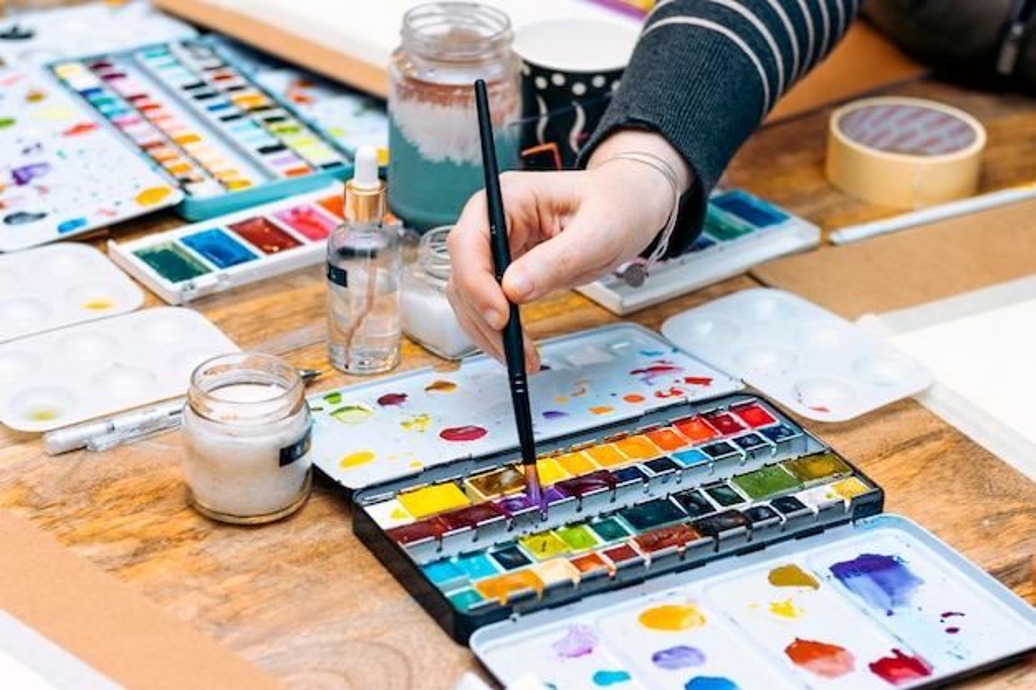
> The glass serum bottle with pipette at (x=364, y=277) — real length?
4.1 inches
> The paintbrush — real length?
7.2 inches
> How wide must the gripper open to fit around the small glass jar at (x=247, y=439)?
2.0 inches
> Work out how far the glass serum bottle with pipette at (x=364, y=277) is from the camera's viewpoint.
40.4 inches
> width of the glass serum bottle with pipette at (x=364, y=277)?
1.3 inches
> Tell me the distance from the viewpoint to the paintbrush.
37.3 inches
